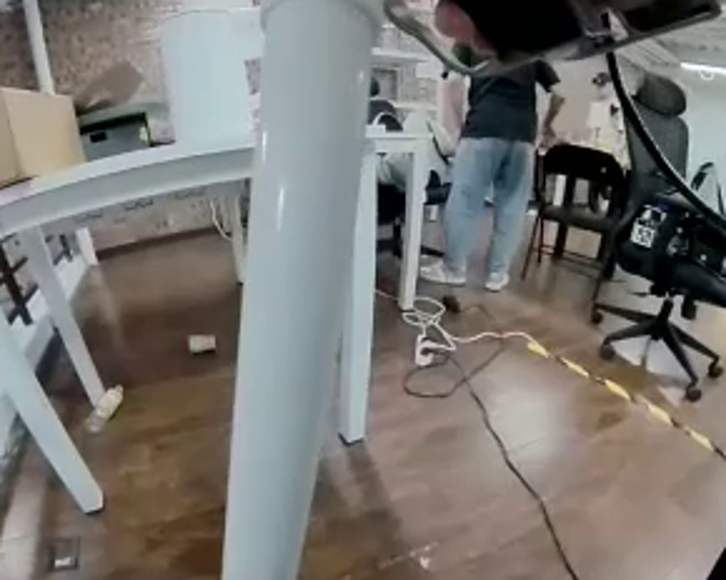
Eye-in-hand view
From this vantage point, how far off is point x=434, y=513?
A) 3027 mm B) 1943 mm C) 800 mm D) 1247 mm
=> C
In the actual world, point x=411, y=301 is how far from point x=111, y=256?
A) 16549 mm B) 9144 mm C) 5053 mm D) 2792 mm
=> D
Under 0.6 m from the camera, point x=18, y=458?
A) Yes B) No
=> B
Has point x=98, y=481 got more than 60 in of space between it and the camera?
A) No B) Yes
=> A
